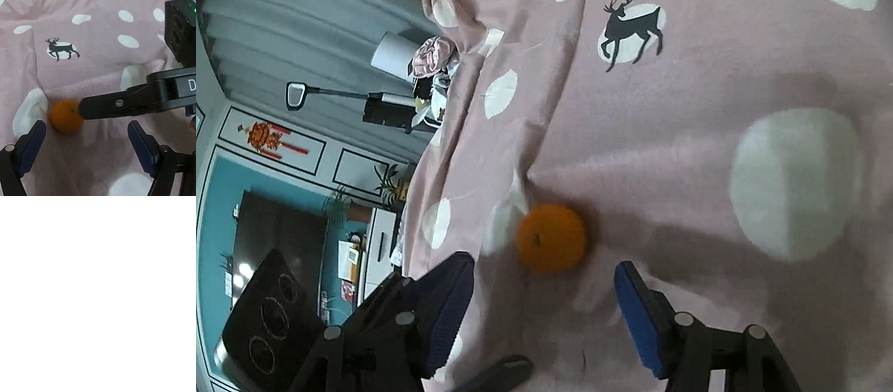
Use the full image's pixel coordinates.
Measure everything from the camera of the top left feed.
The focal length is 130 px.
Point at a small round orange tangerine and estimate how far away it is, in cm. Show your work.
Location: (66, 119)
Endpoints: (59, 101), (71, 134)
Size in the image = sqrt((71 - 59)^2 + (134 - 101)^2) = 35 px
True size ≈ 4.3 cm
Depth = focal length * true size / size in the image = 130 * 4.3 / 35 = 16.0 cm
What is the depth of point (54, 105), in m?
0.159
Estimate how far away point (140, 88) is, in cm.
7.9
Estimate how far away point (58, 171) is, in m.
0.125
